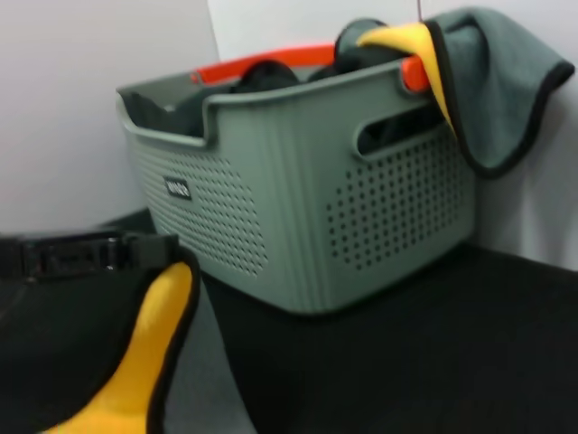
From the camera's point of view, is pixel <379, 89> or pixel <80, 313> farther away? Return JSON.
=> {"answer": "pixel <80, 313>"}
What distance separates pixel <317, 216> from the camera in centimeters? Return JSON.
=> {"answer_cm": 40.6}
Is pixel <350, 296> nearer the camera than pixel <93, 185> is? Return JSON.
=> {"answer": true}
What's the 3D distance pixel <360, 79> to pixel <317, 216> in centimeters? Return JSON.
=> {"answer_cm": 10.3}
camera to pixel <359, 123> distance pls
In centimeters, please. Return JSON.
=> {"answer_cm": 39.6}
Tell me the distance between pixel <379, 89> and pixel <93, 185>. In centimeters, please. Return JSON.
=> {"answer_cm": 50.2}
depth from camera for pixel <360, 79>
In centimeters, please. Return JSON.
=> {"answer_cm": 38.1}
